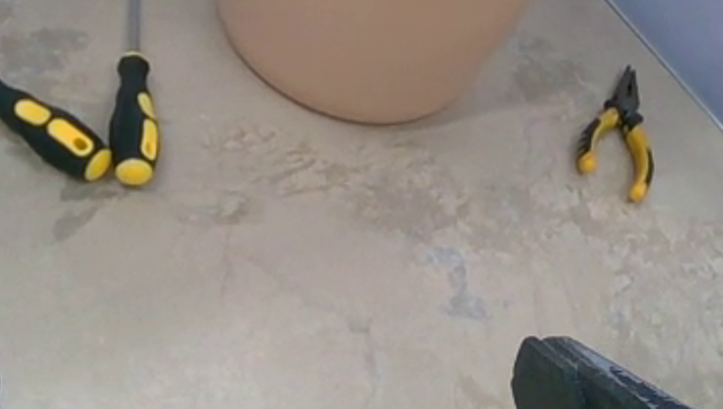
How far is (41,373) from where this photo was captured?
0.430 meters

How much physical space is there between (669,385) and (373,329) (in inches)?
8.04

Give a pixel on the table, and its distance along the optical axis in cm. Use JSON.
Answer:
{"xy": [296, 288], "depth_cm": 51.7}

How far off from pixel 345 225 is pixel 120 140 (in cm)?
15.0

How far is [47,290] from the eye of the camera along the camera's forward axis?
0.458 metres

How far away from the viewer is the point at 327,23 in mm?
547

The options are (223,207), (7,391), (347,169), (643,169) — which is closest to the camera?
(7,391)

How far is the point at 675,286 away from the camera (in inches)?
24.89

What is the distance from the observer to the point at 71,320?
1.484ft

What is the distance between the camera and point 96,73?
0.563 metres

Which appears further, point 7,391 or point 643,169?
point 643,169

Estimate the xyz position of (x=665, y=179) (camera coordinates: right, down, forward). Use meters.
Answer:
(0.240, -0.020, 0.707)

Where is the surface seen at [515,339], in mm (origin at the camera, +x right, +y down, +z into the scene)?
(95, 84, 552)

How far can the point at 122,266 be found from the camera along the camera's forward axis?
1.586ft

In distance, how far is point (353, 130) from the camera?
0.615 meters

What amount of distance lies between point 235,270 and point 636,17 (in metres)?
0.565

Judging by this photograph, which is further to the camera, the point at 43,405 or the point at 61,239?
the point at 61,239

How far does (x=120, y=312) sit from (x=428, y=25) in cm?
25.2
